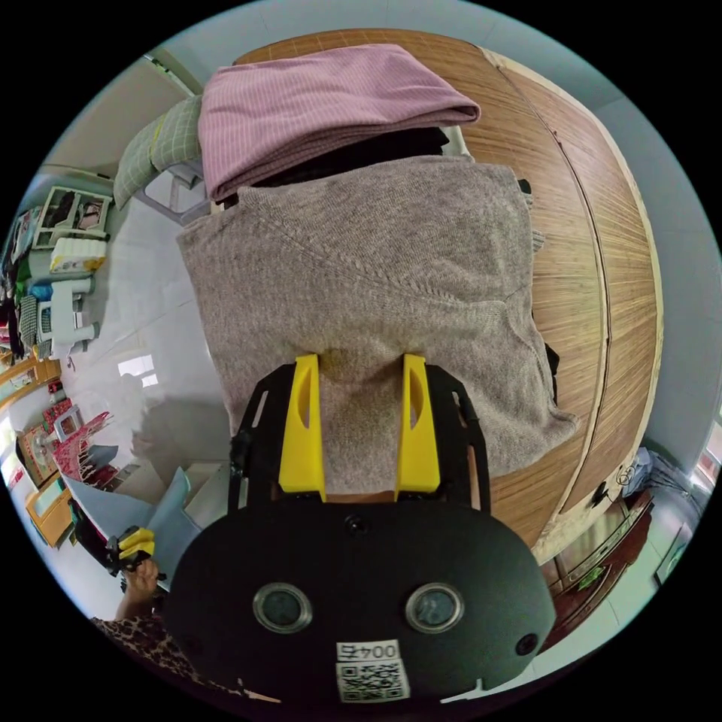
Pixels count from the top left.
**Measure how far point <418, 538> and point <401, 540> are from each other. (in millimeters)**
Around 4 mm.

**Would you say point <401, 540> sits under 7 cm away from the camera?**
Yes

